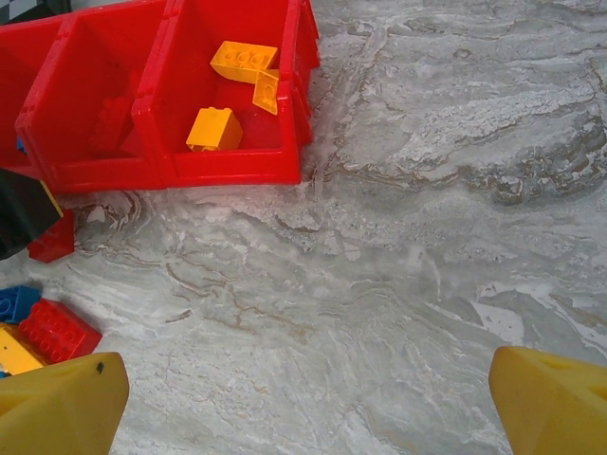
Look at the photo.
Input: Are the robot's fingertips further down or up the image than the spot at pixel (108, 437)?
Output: Up.
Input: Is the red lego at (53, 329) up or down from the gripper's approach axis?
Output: Down.
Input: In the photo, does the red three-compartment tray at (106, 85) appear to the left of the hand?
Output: Yes.
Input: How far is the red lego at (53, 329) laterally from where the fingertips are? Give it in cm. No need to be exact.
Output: 21cm left.
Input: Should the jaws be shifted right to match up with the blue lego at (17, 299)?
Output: No.
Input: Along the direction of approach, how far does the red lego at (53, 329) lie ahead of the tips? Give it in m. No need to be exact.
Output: ~0.17m.
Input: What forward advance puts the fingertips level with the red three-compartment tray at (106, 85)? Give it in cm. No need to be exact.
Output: ~35cm.
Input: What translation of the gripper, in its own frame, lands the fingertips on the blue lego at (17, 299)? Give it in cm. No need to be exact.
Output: 25cm left; 12cm down; 19cm forward.
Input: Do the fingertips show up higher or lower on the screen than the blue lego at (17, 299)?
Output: Lower.
